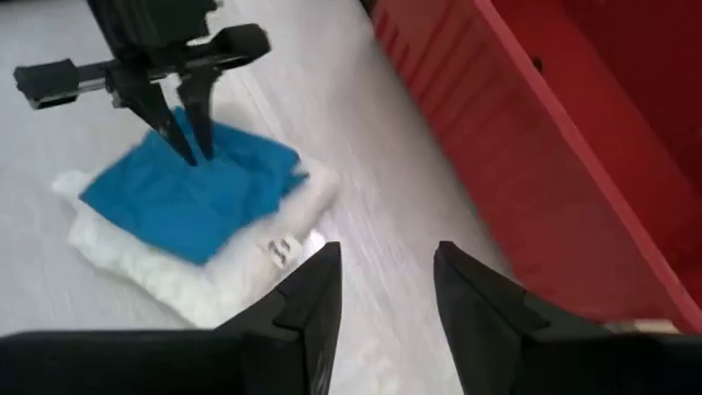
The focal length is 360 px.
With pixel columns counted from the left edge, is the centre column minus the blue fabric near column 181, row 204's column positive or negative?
Positive

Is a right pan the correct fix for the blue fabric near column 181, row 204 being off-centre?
No

